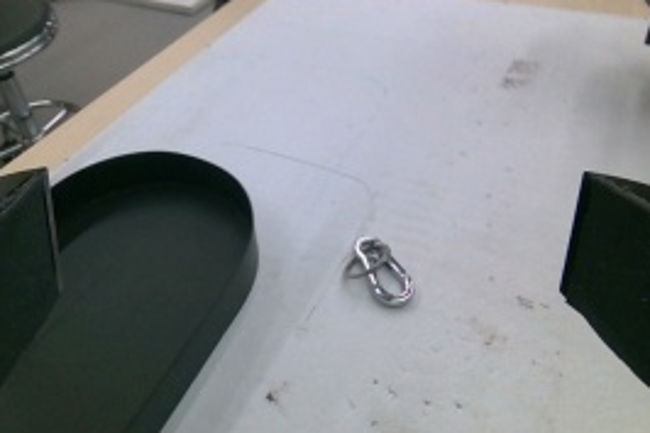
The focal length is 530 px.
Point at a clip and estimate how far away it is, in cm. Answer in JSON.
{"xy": [382, 272], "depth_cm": 30.7}
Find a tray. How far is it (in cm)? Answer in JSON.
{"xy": [142, 272], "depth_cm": 32.8}
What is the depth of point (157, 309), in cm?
30.5
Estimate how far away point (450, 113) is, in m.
0.421
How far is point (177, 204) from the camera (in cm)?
37.2
